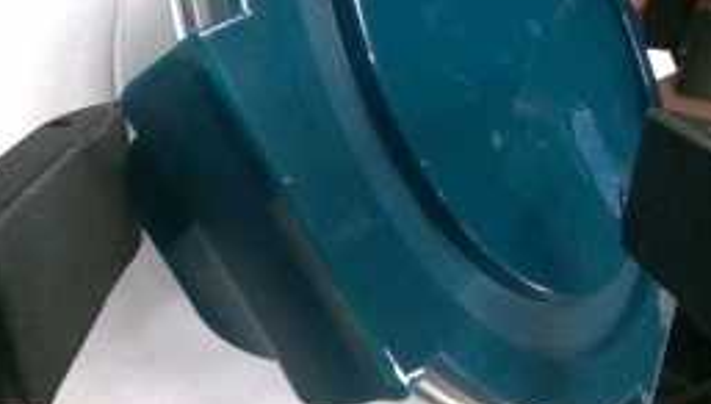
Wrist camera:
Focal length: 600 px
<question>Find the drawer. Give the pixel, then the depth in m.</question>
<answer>I can't find the drawer in this picture.</answer>
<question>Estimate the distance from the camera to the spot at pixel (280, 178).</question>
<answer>Approx. 0.064 m.</answer>
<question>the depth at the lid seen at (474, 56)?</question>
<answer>Approx. 0.092 m.</answer>
